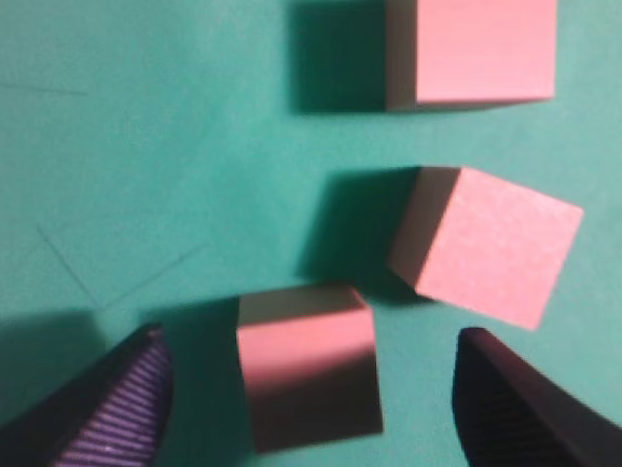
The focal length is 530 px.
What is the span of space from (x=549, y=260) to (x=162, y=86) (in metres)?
0.102

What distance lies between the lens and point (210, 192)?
140 millimetres

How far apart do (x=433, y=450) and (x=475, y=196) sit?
0.275ft

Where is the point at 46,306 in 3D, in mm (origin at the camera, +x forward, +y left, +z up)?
(142, 69, -19)

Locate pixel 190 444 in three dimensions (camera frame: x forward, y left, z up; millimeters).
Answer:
(153, 34, -59)

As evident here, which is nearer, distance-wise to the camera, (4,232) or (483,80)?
(483,80)

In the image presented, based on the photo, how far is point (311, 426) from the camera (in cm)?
11.7

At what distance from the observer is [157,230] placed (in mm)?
141

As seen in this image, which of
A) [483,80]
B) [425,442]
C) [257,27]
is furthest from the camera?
[425,442]

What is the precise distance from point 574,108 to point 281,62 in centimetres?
8.2

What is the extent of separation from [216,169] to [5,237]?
0.056m

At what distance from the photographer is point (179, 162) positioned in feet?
0.452

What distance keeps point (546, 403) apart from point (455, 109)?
78mm

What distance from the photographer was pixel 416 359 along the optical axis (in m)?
0.154

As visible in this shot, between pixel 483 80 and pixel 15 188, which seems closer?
pixel 483 80

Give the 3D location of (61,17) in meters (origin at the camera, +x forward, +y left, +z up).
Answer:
(0.130, 0.061, 0.053)

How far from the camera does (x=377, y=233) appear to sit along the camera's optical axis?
0.480 ft

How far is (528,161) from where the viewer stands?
0.148m

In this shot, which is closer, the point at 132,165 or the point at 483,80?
the point at 483,80

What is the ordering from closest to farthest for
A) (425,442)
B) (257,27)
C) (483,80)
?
(483,80) → (257,27) → (425,442)

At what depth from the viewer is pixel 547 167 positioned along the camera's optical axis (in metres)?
0.148

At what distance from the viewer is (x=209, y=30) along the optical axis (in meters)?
0.133

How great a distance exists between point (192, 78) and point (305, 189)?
0.041 metres
